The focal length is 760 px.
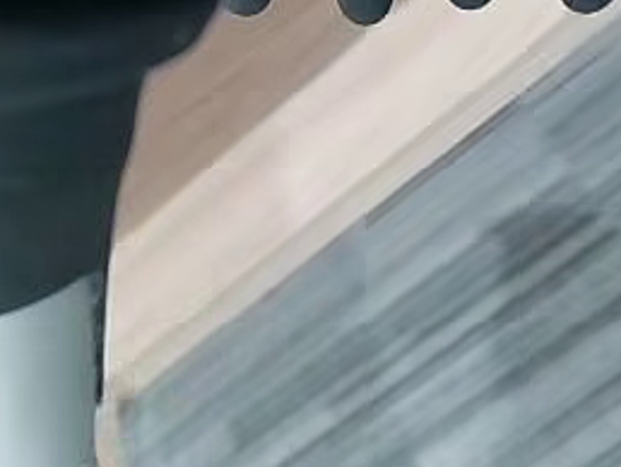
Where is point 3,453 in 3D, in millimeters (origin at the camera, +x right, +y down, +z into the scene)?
(-27, 19, 70)

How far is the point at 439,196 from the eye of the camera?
0.675 meters

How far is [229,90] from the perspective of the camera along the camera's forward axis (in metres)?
0.707

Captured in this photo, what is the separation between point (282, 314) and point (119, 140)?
0.665 meters

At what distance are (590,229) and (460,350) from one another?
0.478ft

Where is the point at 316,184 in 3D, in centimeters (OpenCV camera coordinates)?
(0.5, -4.4, 66.9)

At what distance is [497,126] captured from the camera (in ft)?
2.174

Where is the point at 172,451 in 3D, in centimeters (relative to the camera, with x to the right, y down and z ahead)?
(-13.1, 20.4, 74.9)

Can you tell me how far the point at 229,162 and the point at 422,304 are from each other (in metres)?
0.216

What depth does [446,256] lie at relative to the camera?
26.15 inches

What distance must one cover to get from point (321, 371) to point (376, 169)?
0.190 metres

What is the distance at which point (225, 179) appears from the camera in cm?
70.2

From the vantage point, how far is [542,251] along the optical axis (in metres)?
0.630

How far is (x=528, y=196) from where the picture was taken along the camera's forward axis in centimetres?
64.1

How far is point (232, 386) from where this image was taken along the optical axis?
734mm

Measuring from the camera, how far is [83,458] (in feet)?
0.280

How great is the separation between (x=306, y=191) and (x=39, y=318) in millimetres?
611

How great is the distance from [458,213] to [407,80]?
0.124m
